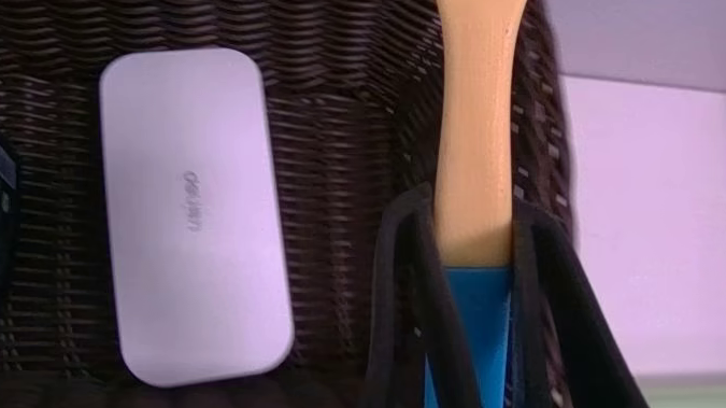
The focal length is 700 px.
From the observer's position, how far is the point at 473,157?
11.3 centimetres

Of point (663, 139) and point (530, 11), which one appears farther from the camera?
point (663, 139)

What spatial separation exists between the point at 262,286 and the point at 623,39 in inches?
8.59

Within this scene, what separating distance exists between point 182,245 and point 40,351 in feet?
0.234

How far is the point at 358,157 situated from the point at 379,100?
31mm

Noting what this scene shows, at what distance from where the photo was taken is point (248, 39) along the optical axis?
297 millimetres

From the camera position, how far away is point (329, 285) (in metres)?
0.306

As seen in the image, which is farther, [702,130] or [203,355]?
[702,130]

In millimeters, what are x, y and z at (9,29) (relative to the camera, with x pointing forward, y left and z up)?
(286, 139, 68)

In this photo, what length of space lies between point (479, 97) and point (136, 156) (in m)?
0.196

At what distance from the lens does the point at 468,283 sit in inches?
4.52

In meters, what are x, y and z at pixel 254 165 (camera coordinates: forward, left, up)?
(0.283, 0.043, 0.015)

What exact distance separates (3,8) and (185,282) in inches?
4.94

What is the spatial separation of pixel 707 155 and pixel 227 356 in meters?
0.288

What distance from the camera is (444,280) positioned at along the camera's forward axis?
104 millimetres

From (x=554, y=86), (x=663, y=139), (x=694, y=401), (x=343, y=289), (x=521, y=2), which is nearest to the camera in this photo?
(x=521, y=2)

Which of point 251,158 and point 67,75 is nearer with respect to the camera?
point 251,158

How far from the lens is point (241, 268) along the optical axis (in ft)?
0.884

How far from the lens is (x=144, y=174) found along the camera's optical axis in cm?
27.4

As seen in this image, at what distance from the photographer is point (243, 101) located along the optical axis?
291 mm

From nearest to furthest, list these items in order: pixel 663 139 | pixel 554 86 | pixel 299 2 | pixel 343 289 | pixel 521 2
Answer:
pixel 521 2 → pixel 554 86 → pixel 299 2 → pixel 343 289 → pixel 663 139

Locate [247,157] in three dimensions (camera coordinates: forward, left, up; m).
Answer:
(0.284, 0.045, 0.018)

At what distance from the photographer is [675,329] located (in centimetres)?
34.2
